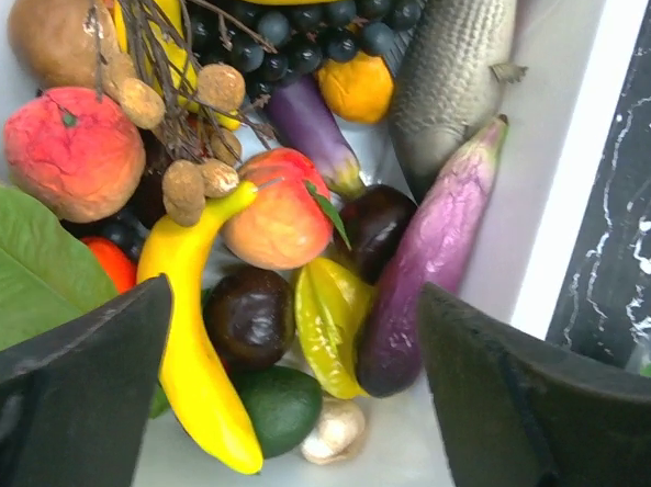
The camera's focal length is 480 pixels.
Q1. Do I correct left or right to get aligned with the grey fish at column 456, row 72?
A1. right

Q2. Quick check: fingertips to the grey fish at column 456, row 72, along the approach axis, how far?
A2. 152 mm

